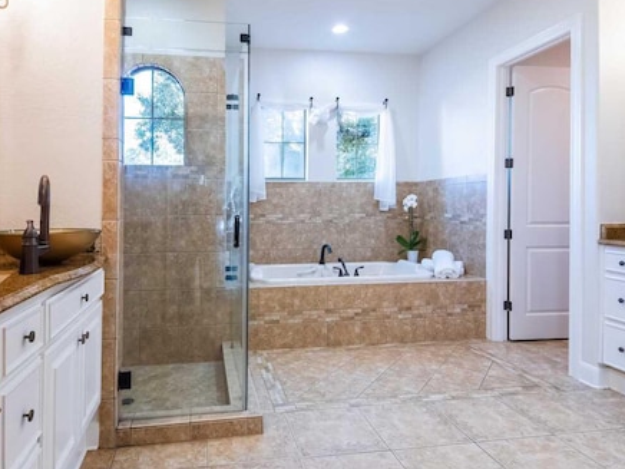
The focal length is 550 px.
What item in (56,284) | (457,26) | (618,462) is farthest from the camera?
(457,26)

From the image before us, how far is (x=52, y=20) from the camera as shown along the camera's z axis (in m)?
2.59

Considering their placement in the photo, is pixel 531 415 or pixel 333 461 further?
pixel 531 415

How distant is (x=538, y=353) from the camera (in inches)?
161

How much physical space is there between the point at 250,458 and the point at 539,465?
125 centimetres

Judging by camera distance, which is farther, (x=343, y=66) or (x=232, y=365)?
(x=343, y=66)

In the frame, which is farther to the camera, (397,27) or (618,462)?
(397,27)

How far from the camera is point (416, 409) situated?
9.72ft

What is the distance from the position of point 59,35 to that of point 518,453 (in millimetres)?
2789

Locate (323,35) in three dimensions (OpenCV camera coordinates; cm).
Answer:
(11, -190, 534)

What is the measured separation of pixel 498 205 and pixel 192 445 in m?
3.07

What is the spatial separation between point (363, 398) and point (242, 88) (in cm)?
200

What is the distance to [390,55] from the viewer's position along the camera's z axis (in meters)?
6.00

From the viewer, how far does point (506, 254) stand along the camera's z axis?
447 cm

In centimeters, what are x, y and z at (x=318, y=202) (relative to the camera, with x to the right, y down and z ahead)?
(8, -33, 580)

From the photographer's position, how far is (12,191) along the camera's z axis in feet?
8.45

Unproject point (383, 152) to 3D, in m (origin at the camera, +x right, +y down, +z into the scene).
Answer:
(0.76, -0.87, 5.83)

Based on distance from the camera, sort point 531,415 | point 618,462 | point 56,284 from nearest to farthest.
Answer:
point 56,284
point 618,462
point 531,415

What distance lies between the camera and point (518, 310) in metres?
4.49

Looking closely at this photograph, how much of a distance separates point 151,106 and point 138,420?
195 cm

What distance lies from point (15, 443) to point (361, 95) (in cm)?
510

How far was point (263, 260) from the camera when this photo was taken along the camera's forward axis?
5.65 metres

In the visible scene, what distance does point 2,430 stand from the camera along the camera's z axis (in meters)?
1.35
